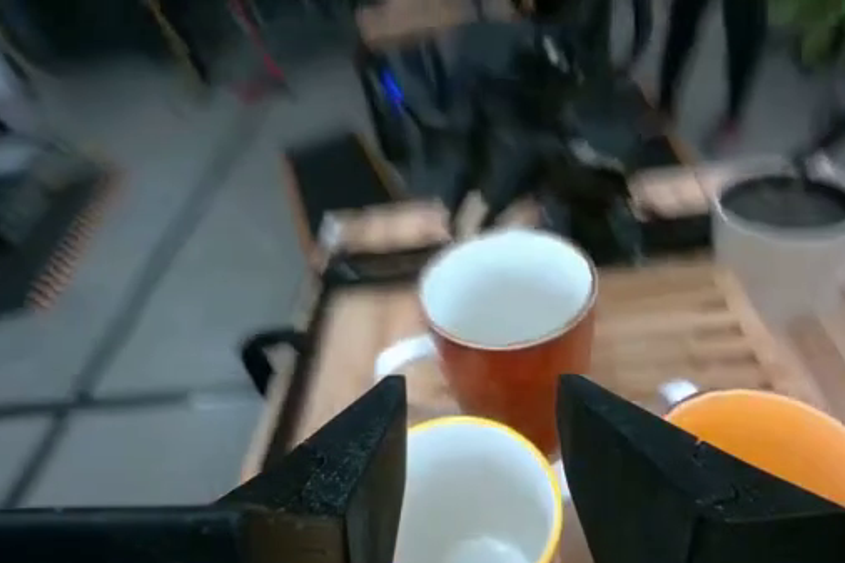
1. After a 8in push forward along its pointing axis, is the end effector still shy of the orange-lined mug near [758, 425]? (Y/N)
N
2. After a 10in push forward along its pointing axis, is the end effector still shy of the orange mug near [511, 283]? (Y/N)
N
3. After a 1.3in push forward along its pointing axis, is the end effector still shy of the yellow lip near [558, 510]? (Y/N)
Y
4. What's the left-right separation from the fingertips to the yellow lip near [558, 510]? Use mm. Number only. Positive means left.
-39
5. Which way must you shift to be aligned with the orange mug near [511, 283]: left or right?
right
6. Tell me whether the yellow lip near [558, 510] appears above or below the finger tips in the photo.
below
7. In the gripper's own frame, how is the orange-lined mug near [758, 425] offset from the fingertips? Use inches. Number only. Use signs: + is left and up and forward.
[-5.2, -2.9, 4.1]
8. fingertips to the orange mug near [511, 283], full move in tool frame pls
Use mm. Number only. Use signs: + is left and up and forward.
[-35, -40, 206]
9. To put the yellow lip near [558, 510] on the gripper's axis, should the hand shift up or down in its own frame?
down
